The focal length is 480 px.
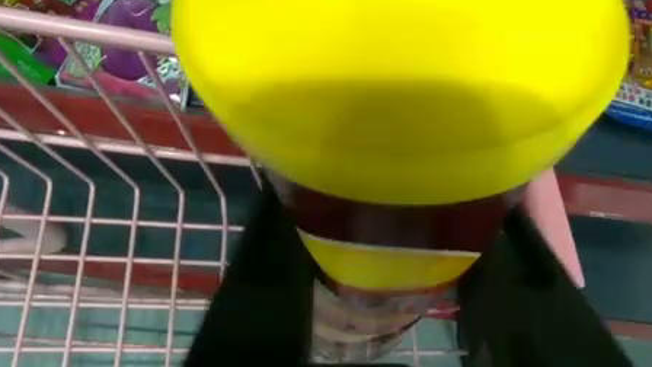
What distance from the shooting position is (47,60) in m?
0.368

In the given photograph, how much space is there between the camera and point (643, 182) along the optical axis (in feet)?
1.337

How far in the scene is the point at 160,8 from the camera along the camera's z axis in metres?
0.381

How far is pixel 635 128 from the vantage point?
1.396 ft

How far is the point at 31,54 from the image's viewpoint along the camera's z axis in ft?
1.195

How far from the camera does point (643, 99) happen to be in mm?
411

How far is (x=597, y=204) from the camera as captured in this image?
1.362 feet

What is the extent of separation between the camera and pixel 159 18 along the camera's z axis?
0.380m
